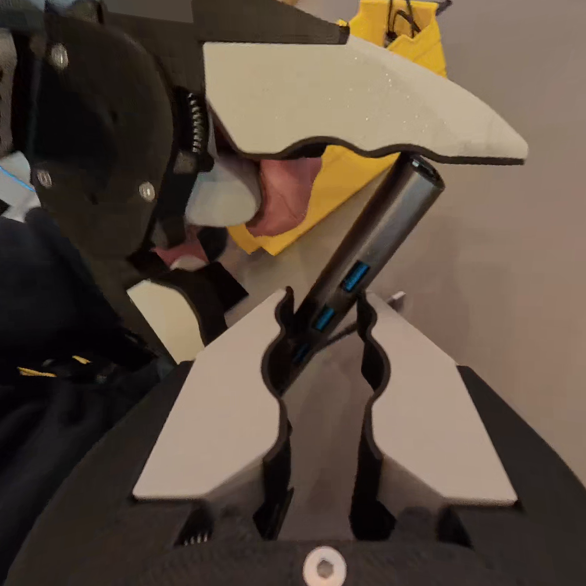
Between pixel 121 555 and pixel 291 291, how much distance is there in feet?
0.33

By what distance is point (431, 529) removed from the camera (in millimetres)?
52

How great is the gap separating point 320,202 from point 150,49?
0.33 meters

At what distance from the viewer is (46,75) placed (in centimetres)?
12.5

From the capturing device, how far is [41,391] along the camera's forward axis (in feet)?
1.09

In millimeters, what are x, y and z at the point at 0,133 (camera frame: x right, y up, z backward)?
(-89, 48, -125)

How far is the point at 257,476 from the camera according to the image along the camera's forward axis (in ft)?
0.22

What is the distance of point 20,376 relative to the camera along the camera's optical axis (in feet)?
1.09

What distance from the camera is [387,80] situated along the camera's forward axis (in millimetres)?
96

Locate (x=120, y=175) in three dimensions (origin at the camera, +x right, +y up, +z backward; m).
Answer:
(-0.056, 0.038, -0.129)

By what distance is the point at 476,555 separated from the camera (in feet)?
0.15

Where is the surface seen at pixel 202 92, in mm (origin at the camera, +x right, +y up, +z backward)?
(-25, 58, -114)

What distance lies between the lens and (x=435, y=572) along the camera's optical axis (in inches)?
1.72

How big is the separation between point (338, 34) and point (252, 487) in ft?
0.36

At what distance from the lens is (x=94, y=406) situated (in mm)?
337
